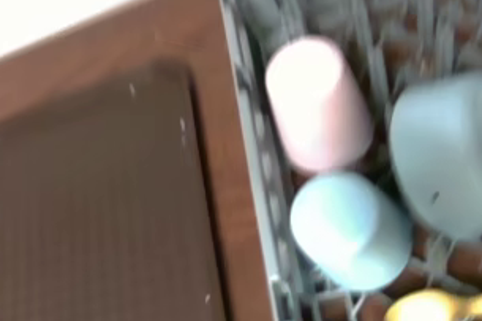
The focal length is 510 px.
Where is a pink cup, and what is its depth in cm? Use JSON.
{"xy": [316, 103], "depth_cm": 35.1}
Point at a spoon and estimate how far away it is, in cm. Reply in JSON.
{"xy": [422, 317], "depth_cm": 36.4}
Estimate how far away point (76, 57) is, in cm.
63.0
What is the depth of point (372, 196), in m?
0.311
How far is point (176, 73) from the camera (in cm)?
56.3
